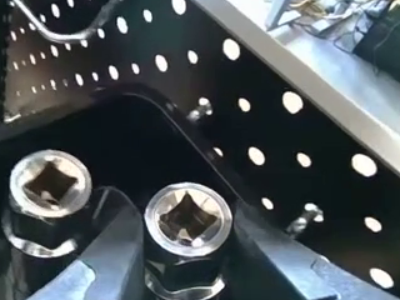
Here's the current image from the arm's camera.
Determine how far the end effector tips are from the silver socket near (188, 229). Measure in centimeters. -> About 1.4 cm
